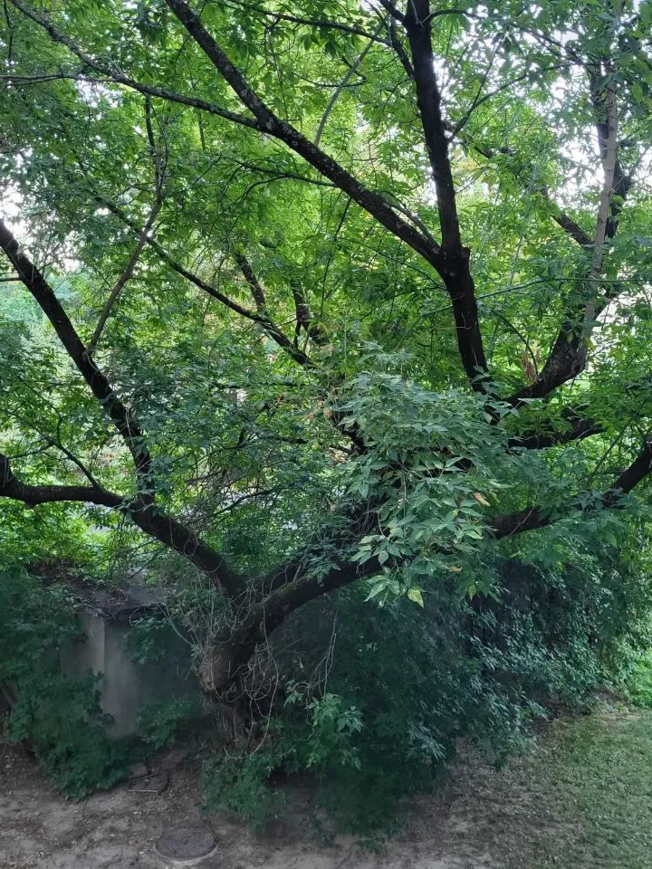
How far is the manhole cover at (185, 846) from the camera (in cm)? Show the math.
Edge pixels: (154, 848), (217, 844)
Actual size: about 36.8 cm
Apparent size = sqrt((217 - 154)^2 + (848 - 844)^2) = 63 px
Focal length: about 770 px
Depth = focal length * actual size / apparent size = 770 * 36.8 / 63 = 449.8 cm
